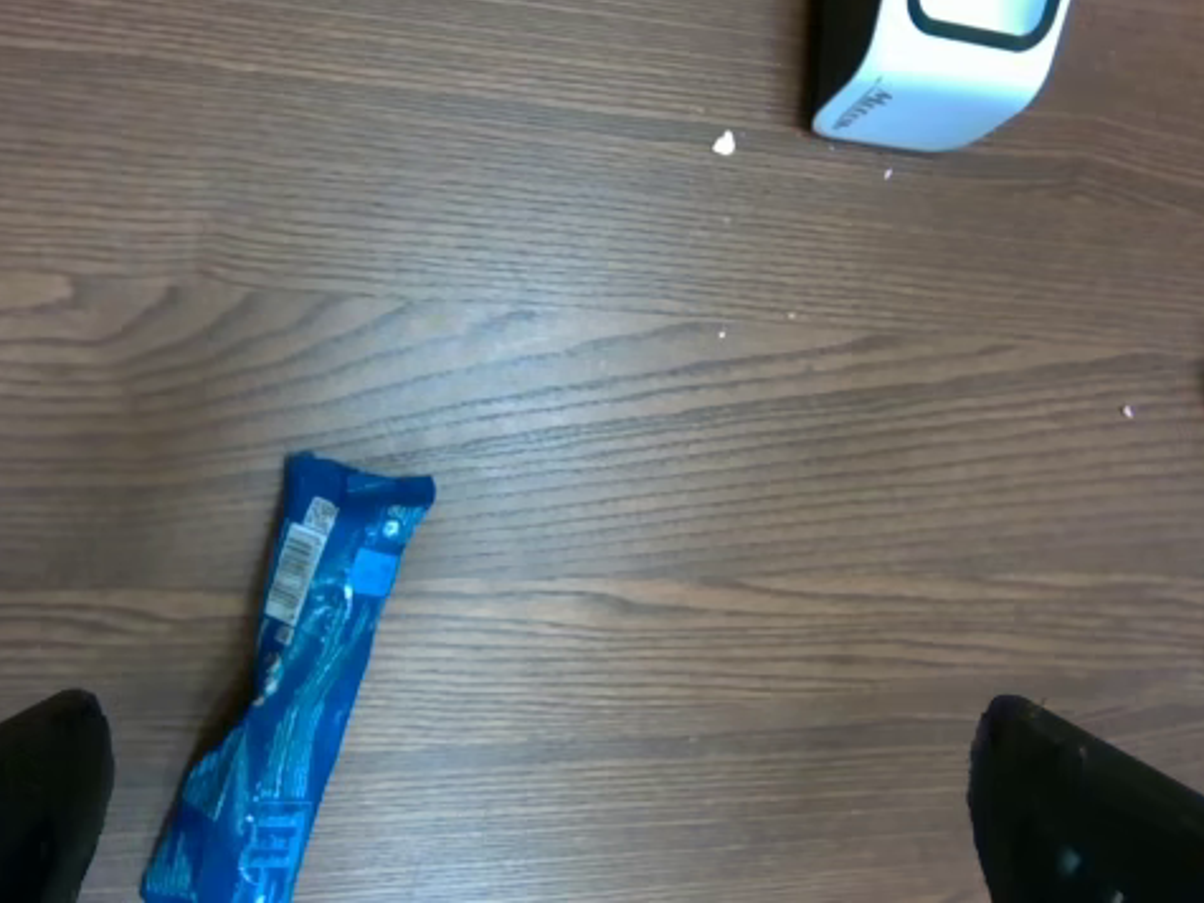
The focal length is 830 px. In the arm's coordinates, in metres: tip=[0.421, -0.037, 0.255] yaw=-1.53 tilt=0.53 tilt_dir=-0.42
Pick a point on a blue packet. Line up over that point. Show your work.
Blue packet: pixel (231, 848)
Spot straight below the gripper: (379, 541)
Offset right in the picture ≈ -0.055 m
Offset up in the picture ≈ -0.116 m
Picture right, in the arm's axes = (cos(yaw), sin(yaw)) = (cos(-1.53), sin(-1.53)) = (0.041, -0.999)
Picture up, in the arm's axes = (-sin(yaw), cos(yaw)) = (0.999, 0.041)
Move = offset right × picture right + offset up × picture up = -0.055 × (0.041, -0.999) + (-0.116) × (0.999, 0.041) = (-0.118, 0.050) m
New position = tip + move = (0.421, -0.037) + (-0.118, 0.050) = (0.303, 0.013) m
Distance to move = √((-0.118)² + 0.050²) = 0.128 m
Lined up before moving (within 0.02 m)? 0.128 ≥ 0.02, so no
